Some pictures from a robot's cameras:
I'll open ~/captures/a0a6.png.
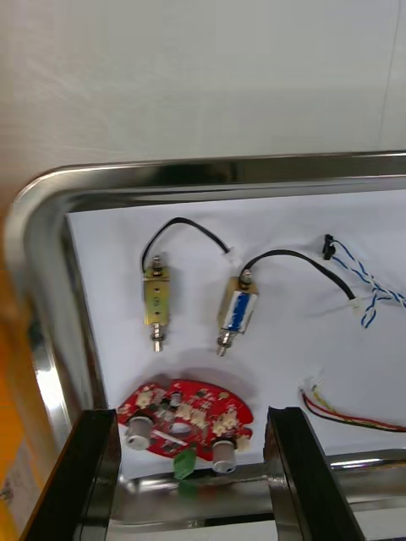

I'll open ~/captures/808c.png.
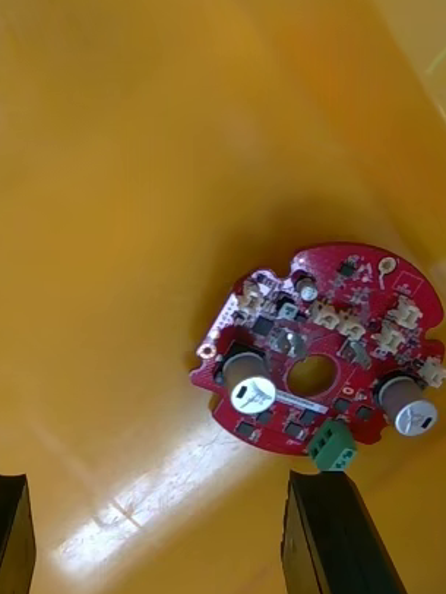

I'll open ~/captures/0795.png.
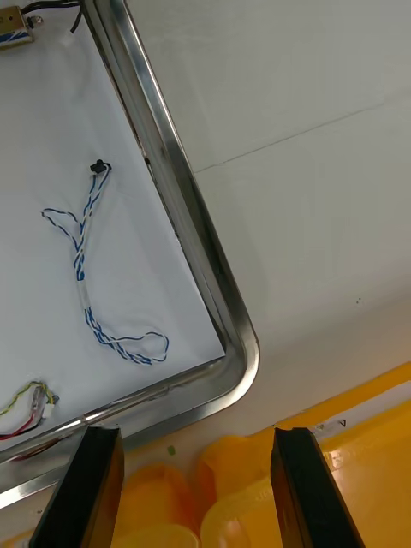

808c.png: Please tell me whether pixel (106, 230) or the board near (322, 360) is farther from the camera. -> the board near (322, 360)
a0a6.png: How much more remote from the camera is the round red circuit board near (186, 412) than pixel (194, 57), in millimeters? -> 58 mm
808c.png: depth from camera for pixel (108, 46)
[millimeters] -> 169 mm
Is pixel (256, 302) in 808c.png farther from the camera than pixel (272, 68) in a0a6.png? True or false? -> true
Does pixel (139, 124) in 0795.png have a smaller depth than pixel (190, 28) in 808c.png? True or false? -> false
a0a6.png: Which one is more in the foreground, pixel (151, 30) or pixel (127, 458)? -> pixel (151, 30)
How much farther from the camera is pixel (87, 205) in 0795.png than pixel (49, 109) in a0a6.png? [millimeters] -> 78 mm
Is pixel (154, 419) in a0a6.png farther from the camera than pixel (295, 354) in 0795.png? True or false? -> false
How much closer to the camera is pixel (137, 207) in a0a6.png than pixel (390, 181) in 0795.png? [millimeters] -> 90 mm
